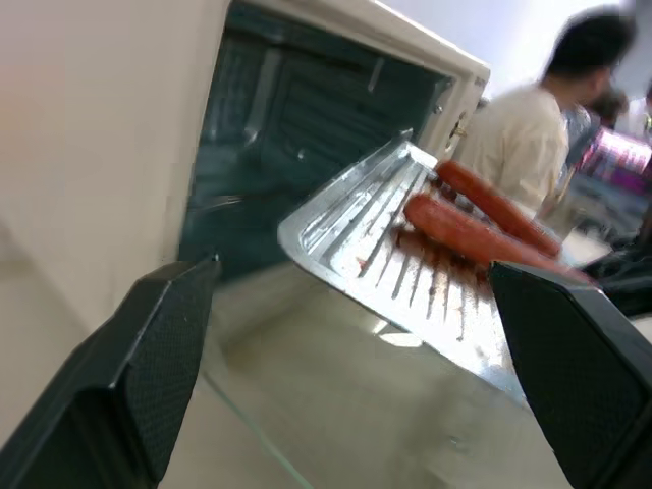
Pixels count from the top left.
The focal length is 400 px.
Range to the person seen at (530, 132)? roughly 93.7 centimeters
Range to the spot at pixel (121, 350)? roughly 6.1 centimeters
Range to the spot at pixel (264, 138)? roughly 46.4 centimeters
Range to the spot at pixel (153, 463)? roughly 6.5 centimeters
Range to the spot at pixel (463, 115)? roughly 36.9 centimeters
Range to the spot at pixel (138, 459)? roughly 6.4 centimeters
